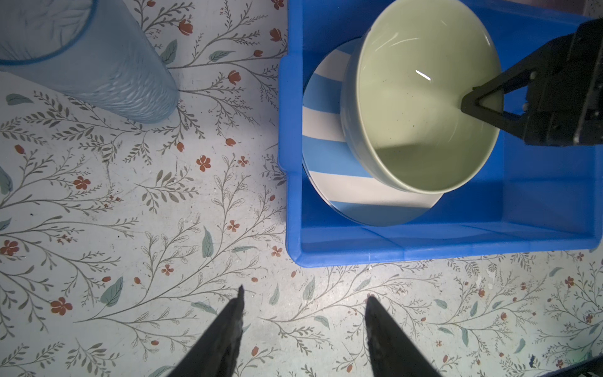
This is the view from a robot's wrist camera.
**Question:** How far across, left or right, is the translucent blue tumbler seen at <98, 65> from the jaws (inches)?
**Answer:** left by 4.9 inches

**Question:** If the hand keeps moving straight where it points, how far until the fingertips are level with the translucent blue tumbler seen at <98, 65> (inches)?
**Answer:** 3.5 inches

**Question:** Identify whether the end effector should move up or down in the wrist image to point at the translucent blue tumbler seen at <98, 65>.
**Answer:** up

